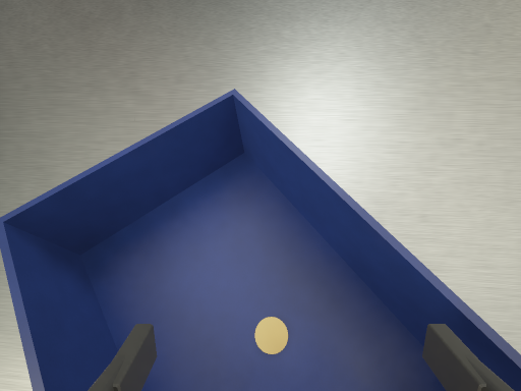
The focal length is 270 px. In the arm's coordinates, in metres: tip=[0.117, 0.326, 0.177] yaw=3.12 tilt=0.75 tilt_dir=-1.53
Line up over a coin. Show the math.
Coin: pixel (271, 335)
Going straight down, the gripper lands at: (286, 340)
Gap right in the image ≈ -0.010 m
Gap up in the image ≈ 0.003 m
Image right, in the arm's axes = (cos(yaw), sin(yaw)) = (cos(3.12), sin(3.12)) = (-1.000, 0.022)
Image up, in the arm's axes = (-sin(yaw), cos(yaw)) = (-0.022, -1.000)
Move = gap right × image right + gap up × image up = -0.010 × (-1.000, 0.022) + 0.003 × (-0.022, -1.000) = (0.010, -0.003) m
New position = tip + move = (0.117, 0.326) + (0.010, -0.003) = (0.127, 0.323) m
Distance to move = √(0.010² + (-0.003)²) = 0.010 m
Lined up before the move (within 0.02 m)? 0.010 < 0.02, so yes
